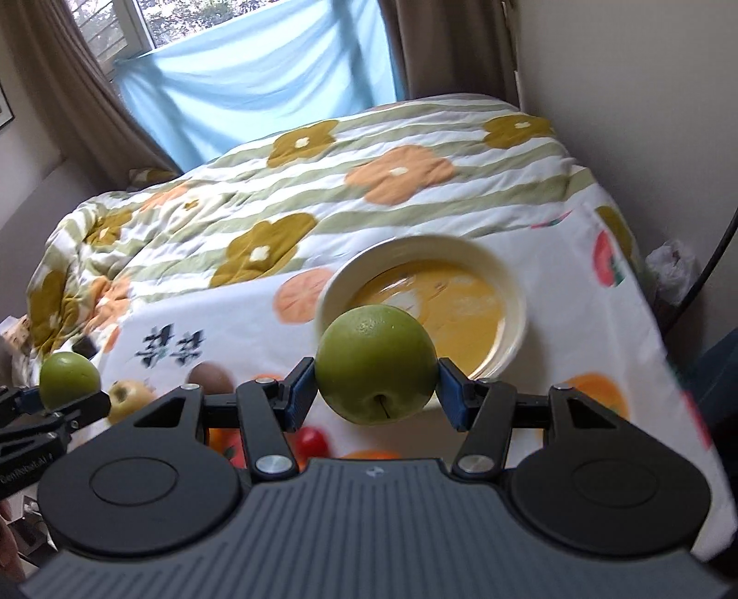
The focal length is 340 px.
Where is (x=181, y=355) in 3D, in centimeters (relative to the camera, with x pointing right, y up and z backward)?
(-24.9, -9.1, -39.0)

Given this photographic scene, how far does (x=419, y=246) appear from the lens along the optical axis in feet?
1.26

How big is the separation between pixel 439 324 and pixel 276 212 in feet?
2.28

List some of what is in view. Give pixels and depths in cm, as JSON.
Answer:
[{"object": "brown kiwi", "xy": [210, 376], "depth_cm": 31.9}, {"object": "red fruit", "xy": [311, 440], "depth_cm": 26.3}, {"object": "bowl", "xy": [516, 295], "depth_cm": 30.2}, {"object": "yellowish apple", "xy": [127, 396], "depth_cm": 29.3}, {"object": "green apple", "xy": [376, 360], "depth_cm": 12.1}]

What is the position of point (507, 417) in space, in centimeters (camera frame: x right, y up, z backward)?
(3.3, -3.3, -7.6)

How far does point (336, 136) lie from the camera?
1114 mm

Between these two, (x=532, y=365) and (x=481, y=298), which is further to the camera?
(x=481, y=298)

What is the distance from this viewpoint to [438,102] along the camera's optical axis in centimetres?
112.8

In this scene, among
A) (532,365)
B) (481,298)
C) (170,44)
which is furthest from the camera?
(170,44)

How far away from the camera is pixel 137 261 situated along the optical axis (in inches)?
38.04

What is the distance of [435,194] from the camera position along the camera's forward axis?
0.80 m

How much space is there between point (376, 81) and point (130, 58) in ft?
4.12

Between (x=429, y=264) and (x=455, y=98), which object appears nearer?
(x=429, y=264)

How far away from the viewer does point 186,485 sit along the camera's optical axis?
4.6cm

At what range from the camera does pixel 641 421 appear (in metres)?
0.21

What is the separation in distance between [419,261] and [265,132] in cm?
145.1

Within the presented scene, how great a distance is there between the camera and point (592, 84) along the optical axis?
2.422 feet

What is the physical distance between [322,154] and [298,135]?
0.21 m
